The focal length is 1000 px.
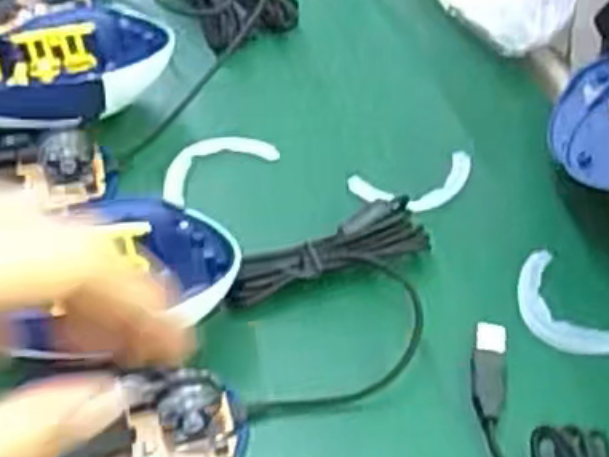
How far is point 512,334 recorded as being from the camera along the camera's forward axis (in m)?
0.432

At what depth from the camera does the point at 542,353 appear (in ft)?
1.399

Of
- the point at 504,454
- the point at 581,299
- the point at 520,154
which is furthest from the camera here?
the point at 520,154

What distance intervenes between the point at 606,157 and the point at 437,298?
100 mm

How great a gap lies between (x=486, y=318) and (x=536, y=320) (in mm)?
22

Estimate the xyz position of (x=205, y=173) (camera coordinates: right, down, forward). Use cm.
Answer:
(-5.4, -3.1, 55.9)

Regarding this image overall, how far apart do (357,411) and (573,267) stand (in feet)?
0.413

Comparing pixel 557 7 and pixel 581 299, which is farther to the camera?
pixel 557 7

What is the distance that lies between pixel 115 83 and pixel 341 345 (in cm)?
17.5

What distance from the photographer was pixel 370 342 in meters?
0.458

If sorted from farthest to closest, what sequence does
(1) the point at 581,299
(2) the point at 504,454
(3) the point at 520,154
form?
(3) the point at 520,154, (1) the point at 581,299, (2) the point at 504,454

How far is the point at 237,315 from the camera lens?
1.487ft

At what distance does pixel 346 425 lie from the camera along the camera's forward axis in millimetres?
415

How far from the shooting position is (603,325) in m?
0.436

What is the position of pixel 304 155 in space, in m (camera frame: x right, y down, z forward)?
(0.000, -0.041, 0.561)

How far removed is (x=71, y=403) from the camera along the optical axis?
0.243 meters

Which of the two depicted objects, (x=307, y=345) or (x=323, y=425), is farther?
(x=307, y=345)

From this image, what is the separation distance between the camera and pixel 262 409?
16.50 inches

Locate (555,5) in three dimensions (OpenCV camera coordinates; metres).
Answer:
(0.137, -0.122, 0.534)

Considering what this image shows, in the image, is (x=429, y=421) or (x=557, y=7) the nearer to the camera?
(x=429, y=421)

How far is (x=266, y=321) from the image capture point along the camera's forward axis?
0.455m

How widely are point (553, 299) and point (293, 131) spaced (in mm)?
196

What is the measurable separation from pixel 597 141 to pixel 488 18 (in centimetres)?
13.2
